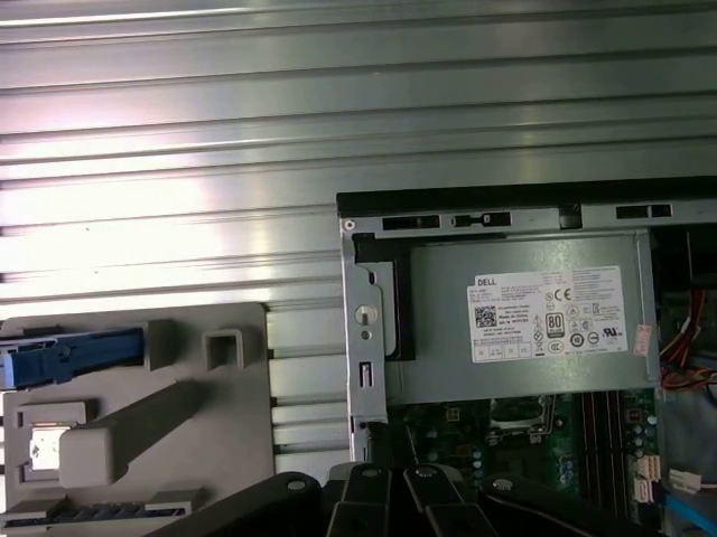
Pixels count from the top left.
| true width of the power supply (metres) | 0.077 |
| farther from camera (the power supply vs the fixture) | fixture |
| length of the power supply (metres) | 0.120 |
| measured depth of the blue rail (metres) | 0.248 |
